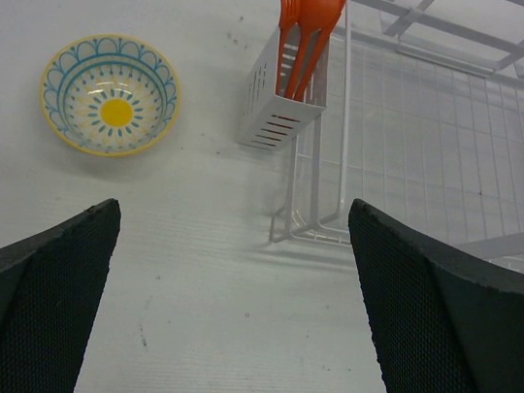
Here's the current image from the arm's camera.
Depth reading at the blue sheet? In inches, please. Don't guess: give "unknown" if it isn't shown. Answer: unknown
